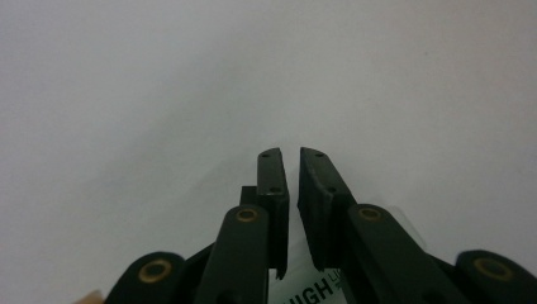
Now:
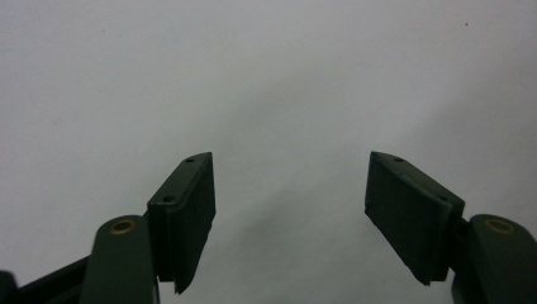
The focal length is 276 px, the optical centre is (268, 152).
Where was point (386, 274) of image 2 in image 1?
[193, 232]
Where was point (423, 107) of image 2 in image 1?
[223, 63]
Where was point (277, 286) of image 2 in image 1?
[97, 271]
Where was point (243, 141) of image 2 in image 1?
[51, 137]
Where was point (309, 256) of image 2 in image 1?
[124, 235]
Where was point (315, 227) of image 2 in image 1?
[128, 206]
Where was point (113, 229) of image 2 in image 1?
on the gripper
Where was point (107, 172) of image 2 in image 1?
out of view
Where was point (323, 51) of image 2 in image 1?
[126, 22]
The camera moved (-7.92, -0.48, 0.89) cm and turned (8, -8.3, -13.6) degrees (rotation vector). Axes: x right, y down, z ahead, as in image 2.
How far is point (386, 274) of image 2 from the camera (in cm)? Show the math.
Same point in image 1: (193, 232)
Lens distortion: small
Corrected for the turn = (193, 232) rotated by (-8, 8.3, 13.6) degrees = (211, 256)
Shift in x = 211 − 386 = -175 px
Pixels from centre = 211 − 268 = -57 px
Depth = (focal length × move right − pixels from centre × move ahead) / shift = (276 × (-7.92) − (-57) × 0.89) / (-175) = (-2185.92 − (-50.73)) / (-175) = -2135.19 / (-175) = 12.2 cm
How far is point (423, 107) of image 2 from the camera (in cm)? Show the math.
Same point in image 1: (223, 63)
Lens distortion: small
Corrected for the turn = (223, 63) rotated by (-8, 8.3, 13.6) degrees = (281, 101)
Shift in x = 281 − 423 = -142 px
Pixels from centre = 281 − 268 = 13 px
Depth = (focal length × move right − pixels from centre × move ahead) / shift = (276 × (-7.92) − 13 × 0.89) / (-142) = (-2185.92 − 11.57) / (-142) = -2197.49 / (-142) = 15.5 cm
